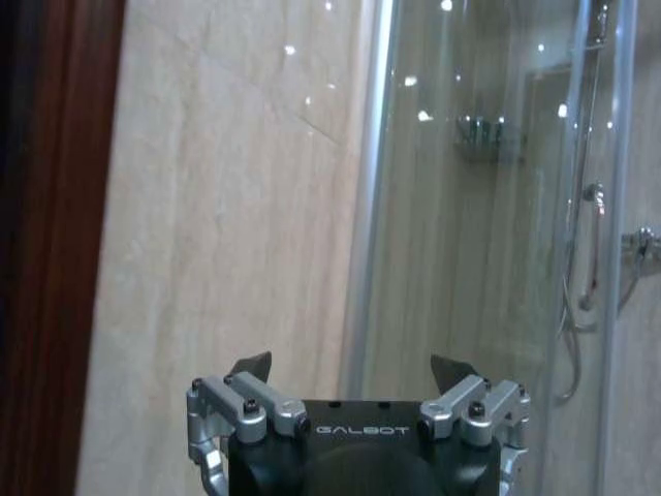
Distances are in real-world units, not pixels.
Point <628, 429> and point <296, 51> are 141.1 centimetres apart.
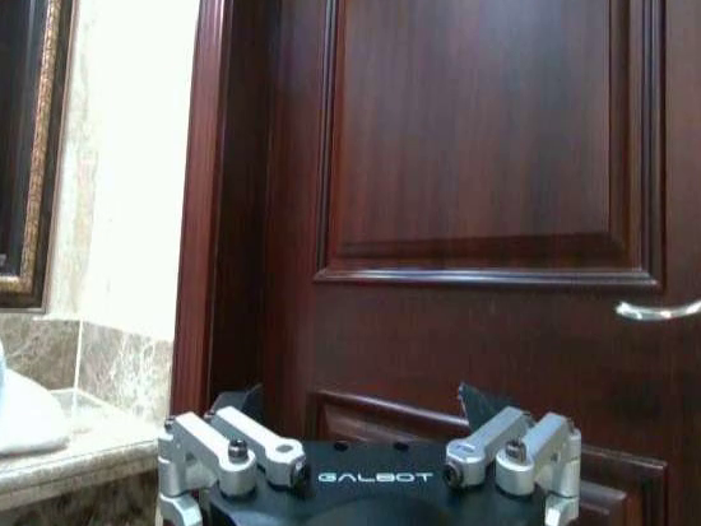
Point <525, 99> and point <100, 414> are 76.8 centimetres apart.
